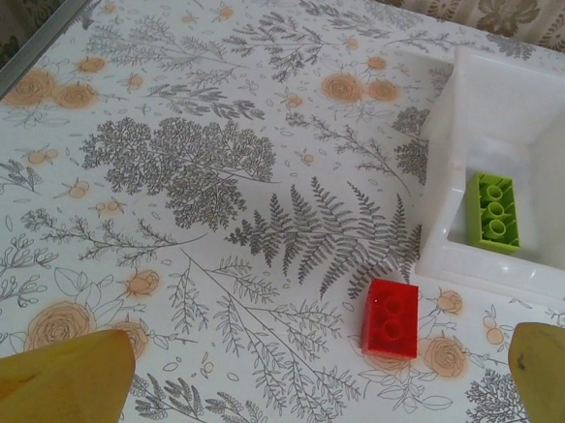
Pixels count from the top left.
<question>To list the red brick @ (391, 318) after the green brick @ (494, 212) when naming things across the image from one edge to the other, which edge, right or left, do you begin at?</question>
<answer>right</answer>
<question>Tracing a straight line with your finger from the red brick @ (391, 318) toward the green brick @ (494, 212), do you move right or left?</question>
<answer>right</answer>
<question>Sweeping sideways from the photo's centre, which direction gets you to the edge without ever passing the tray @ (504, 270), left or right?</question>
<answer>left</answer>
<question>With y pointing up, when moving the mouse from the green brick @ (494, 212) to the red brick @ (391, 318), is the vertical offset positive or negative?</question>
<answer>negative</answer>
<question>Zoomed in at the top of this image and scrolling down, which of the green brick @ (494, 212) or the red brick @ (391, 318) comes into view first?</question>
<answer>the green brick</answer>
